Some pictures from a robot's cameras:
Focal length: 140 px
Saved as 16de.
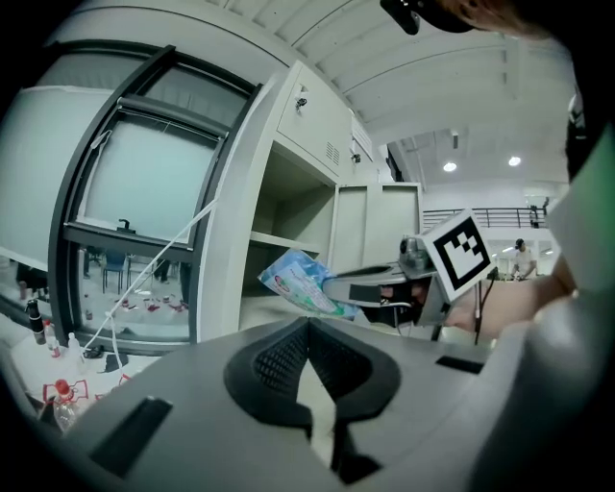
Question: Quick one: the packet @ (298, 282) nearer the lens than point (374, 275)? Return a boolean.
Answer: False

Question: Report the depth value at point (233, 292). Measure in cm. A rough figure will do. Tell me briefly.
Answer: Approximately 24 centimeters.

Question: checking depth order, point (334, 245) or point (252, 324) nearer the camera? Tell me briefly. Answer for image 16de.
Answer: point (252, 324)

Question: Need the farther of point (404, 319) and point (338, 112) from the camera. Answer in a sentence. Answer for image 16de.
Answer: Point (338, 112), it's more distant.

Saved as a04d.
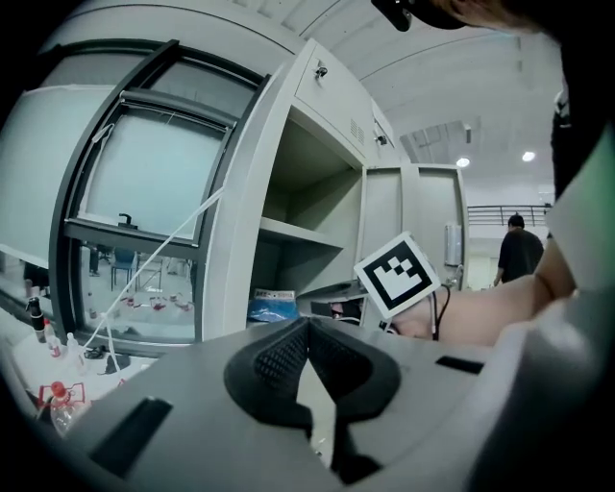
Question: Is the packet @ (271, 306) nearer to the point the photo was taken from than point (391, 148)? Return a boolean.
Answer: True

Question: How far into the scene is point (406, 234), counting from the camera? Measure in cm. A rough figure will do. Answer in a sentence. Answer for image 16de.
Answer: Its depth is about 35 centimeters.

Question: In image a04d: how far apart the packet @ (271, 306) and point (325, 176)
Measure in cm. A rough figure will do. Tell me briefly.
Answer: About 45 centimeters apart.

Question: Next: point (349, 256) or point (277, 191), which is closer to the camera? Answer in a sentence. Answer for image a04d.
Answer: Point (349, 256) is the nearer one.

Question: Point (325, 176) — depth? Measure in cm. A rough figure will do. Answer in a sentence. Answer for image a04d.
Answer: I'd estimate 48 centimeters.

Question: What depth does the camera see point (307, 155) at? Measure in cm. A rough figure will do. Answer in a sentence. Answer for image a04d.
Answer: It's about 36 centimeters away.

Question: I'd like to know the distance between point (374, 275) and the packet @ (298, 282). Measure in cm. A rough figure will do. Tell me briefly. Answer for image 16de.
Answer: ~10 centimeters

